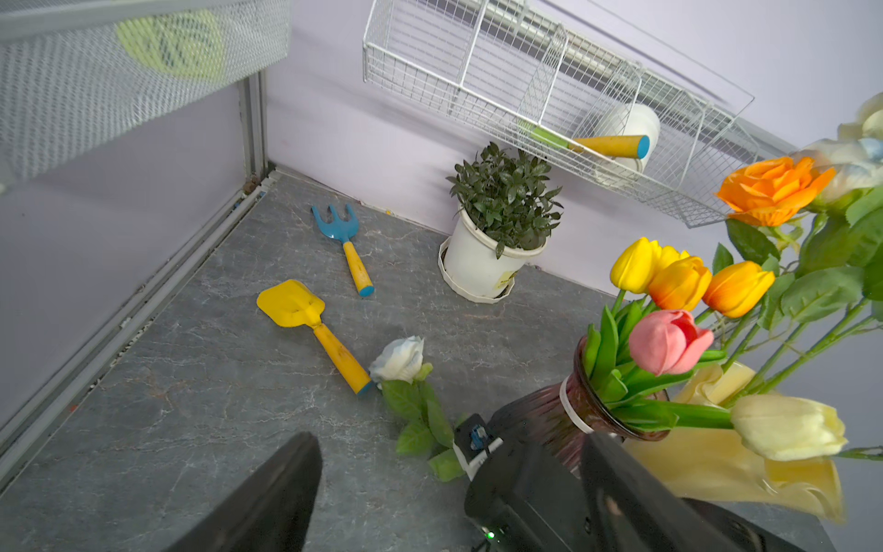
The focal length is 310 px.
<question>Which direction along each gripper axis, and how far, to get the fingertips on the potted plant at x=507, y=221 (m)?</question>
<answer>0.103 m to the right / 0.073 m down / 0.427 m forward</answer>
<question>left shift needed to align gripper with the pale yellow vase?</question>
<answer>no</answer>
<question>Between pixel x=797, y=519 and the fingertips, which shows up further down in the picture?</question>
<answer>pixel x=797, y=519</answer>
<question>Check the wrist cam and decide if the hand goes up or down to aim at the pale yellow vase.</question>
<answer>down</answer>
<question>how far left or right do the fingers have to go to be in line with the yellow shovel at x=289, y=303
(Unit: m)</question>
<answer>0.215 m to the left</answer>
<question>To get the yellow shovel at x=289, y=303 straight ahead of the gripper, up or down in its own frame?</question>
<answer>down</answer>
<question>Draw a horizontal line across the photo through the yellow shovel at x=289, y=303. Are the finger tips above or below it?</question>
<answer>below</answer>
